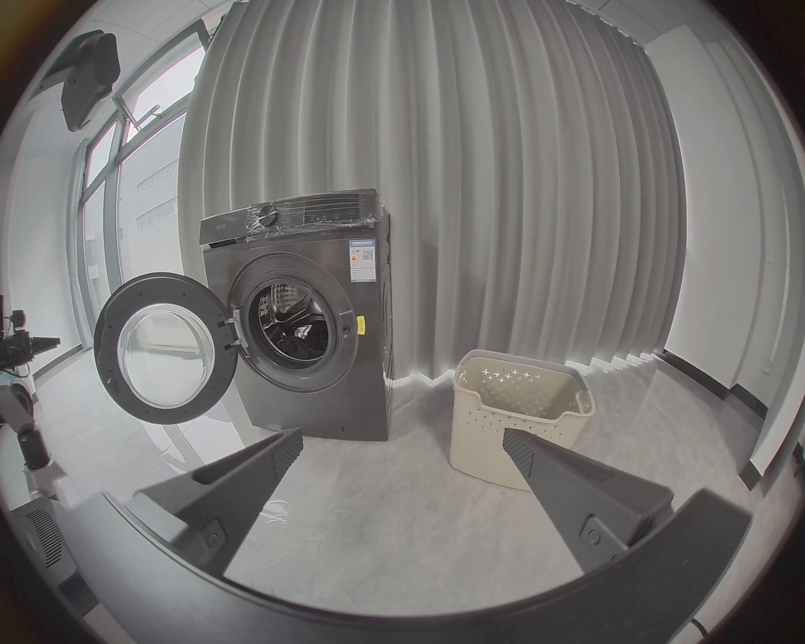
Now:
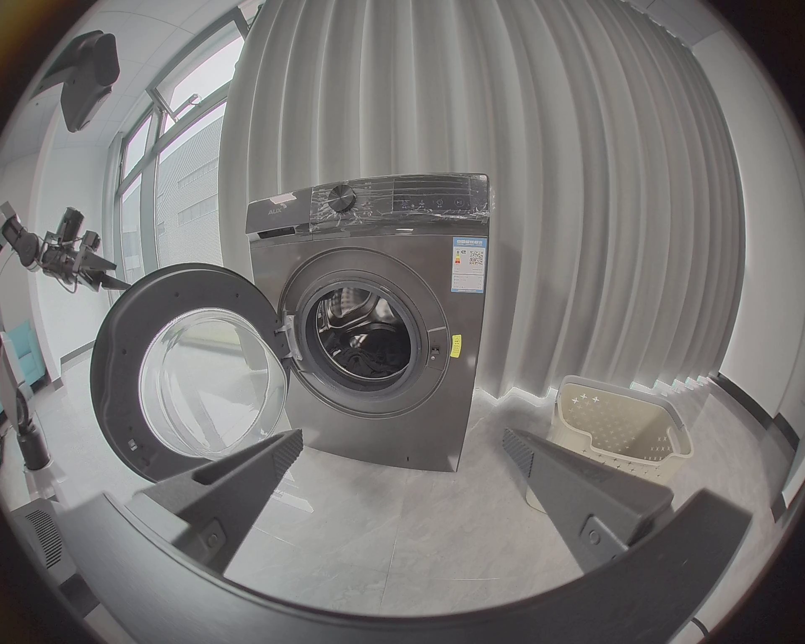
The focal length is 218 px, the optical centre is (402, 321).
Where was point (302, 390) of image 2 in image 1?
[249, 373]
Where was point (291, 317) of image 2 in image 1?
[237, 311]
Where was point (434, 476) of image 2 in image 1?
[369, 445]
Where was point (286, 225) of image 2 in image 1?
[229, 237]
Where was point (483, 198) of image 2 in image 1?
[369, 208]
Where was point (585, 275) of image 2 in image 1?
[503, 264]
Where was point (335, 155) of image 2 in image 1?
[278, 169]
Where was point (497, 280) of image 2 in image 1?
[421, 274]
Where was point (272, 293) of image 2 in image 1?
[222, 292]
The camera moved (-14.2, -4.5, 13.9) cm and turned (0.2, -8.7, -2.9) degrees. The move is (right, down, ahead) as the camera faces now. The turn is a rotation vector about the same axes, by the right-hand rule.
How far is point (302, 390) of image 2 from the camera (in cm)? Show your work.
In image 1: (249, 373)
Lens distortion: too large to triangulate
Depth: about 60.8 cm
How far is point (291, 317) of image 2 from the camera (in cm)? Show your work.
In image 1: (237, 311)
Lens distortion: too large to triangulate
Depth: about 53.7 cm
